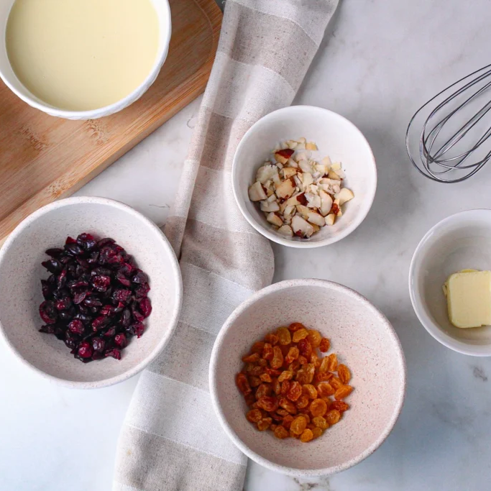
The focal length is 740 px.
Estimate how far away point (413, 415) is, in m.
0.533
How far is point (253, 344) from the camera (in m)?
0.511
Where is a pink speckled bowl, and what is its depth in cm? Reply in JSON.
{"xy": [349, 347], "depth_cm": 50.6}
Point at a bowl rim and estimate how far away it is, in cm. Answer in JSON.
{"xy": [214, 377], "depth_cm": 46.4}
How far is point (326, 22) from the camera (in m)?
0.535
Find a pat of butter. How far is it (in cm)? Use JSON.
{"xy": [469, 298], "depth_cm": 49.9}
